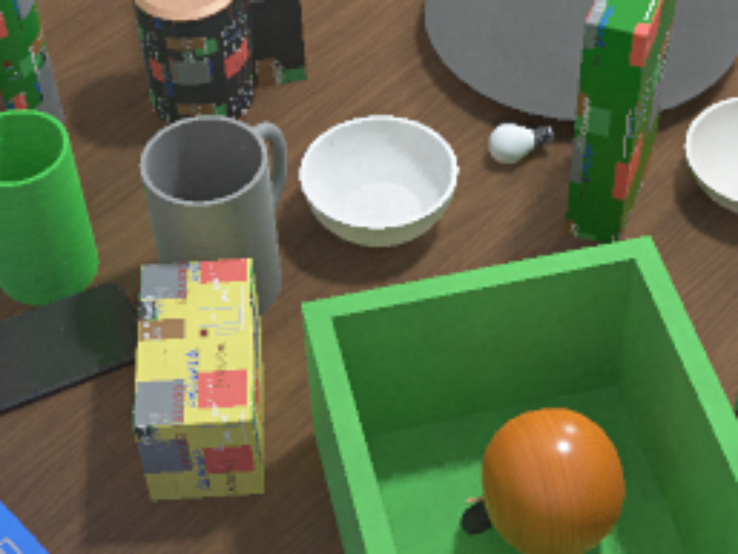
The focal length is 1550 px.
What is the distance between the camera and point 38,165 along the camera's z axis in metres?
1.003

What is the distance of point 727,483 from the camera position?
0.776m

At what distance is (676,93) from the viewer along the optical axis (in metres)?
1.099

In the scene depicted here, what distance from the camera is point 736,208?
1.013 metres

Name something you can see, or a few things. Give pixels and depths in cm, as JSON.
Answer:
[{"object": "phone", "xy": [27, 357], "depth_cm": 97.1}]

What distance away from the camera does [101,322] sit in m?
0.988

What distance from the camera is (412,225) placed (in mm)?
991

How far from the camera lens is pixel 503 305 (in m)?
0.866

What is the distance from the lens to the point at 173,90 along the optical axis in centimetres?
108.0
